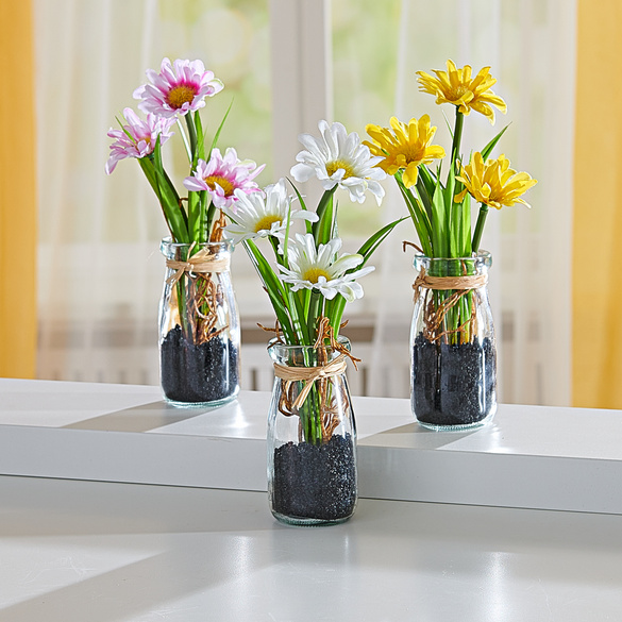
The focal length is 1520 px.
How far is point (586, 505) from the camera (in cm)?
88.5
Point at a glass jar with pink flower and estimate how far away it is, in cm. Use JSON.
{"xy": [189, 231], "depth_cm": 96.8}
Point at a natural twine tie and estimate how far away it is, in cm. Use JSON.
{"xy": [308, 376], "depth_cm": 84.7}
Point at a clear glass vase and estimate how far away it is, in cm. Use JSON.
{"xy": [311, 438], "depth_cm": 85.8}
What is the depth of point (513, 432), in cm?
93.0
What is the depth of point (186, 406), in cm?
99.6
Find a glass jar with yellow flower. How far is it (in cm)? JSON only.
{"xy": [451, 249], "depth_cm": 91.2}
